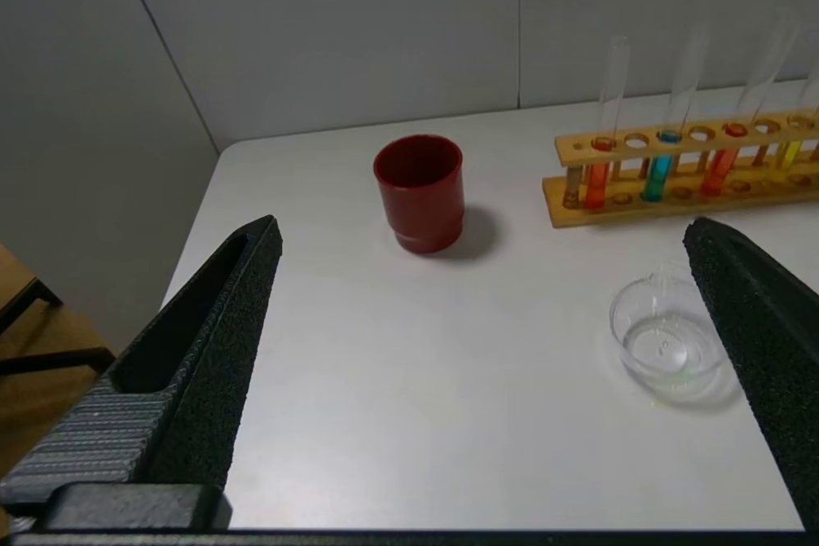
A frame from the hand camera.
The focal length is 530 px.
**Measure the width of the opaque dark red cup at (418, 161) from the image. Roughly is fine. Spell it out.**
Seven centimetres.

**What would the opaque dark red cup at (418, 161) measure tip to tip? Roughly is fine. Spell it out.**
Eleven centimetres.

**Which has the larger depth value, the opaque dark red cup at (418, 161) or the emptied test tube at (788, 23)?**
The emptied test tube.

